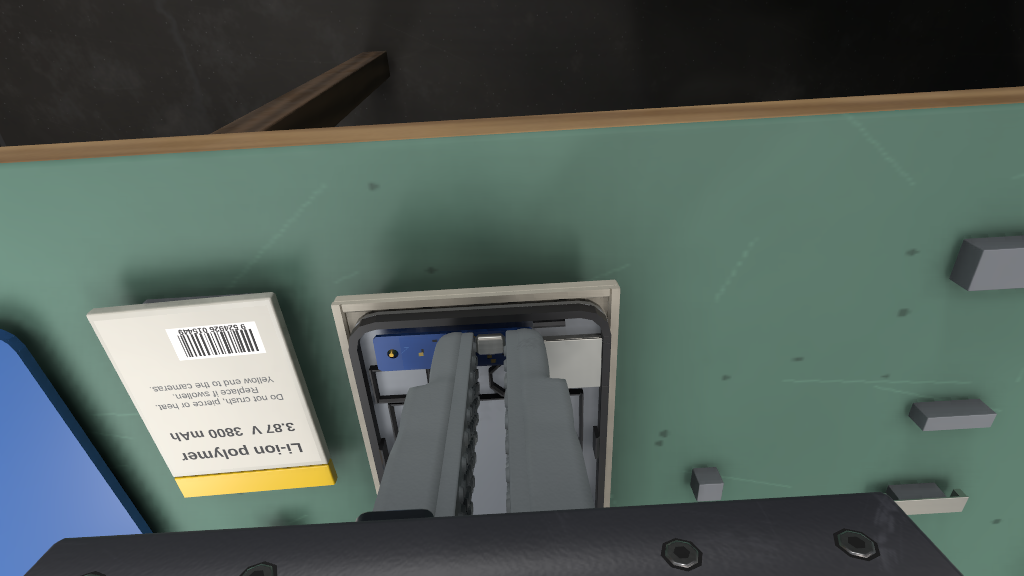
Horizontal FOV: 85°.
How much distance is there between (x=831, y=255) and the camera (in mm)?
182

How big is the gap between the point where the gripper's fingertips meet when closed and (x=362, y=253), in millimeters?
55

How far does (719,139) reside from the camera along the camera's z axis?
16.3cm

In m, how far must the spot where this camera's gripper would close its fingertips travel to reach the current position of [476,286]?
0.032

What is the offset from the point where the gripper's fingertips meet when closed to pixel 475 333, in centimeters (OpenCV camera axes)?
(-0.5, -0.8, -0.3)

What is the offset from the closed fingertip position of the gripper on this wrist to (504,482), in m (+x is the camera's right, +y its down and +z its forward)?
(0.003, 0.046, 0.031)

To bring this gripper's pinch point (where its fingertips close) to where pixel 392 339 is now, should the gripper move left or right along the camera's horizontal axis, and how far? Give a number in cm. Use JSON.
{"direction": "left", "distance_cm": 2.8}

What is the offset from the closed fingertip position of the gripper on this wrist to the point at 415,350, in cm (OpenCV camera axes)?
(-2.2, -0.3, -0.1)

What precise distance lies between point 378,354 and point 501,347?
36 mm

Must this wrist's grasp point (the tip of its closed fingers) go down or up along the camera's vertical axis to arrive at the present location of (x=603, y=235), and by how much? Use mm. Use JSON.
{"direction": "up", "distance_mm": 38}

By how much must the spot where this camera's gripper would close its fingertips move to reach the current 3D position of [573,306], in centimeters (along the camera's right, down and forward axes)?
(2.3, -1.6, -0.4)

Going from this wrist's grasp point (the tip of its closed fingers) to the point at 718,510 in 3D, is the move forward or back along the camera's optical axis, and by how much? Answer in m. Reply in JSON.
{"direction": "back", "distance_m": 0.090}

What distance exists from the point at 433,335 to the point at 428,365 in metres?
0.011

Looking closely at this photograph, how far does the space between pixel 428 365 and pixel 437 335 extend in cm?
1.1

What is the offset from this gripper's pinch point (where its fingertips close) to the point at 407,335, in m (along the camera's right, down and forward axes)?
(-0.024, -0.008, -0.004)

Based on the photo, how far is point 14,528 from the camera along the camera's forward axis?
8.63 inches

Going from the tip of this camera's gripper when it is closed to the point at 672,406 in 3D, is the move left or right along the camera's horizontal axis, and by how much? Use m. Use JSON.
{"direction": "right", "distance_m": 0.067}

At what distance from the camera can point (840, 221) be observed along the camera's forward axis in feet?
0.580

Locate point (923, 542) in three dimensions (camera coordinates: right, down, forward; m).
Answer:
(0.049, 0.030, 0.066)

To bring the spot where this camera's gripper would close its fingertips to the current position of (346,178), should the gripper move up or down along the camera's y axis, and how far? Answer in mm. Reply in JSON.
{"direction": "up", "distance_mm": 54}
